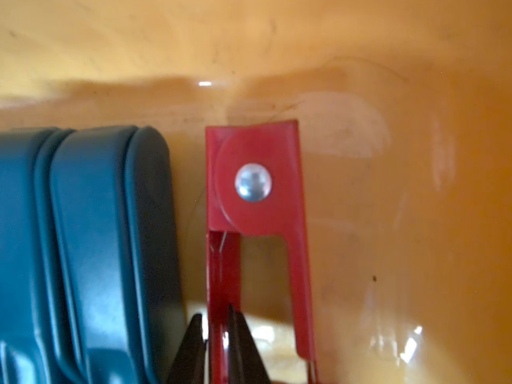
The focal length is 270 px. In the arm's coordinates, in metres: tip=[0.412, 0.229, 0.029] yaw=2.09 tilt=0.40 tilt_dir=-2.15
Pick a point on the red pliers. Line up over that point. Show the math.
Red pliers: pixel (257, 185)
Spot straight below the gripper: (225, 328)
Gap right in the picture ≈ 0.011 m
Gap up in the picture ≈ 0.050 m
Picture right, in the arm's axes = (cos(yaw), sin(yaw)) = (cos(2.09), sin(2.09)) = (-0.496, 0.868)
Picture up, in the arm's axes = (-sin(yaw), cos(yaw)) = (-0.868, -0.496)
Move = gap right × picture right + gap up × picture up = 0.011 × (-0.496, 0.868) + 0.050 × (-0.868, -0.496) = (-0.049, -0.015) m
Goal = tip + move = (0.412, 0.229) + (-0.049, -0.015) = (0.363, 0.214) m
Distance to move = √((-0.049)² + (-0.015)²) = 0.051 m
Lined up before the move (within 0.02 m)? 0.051 ≥ 0.02, so no
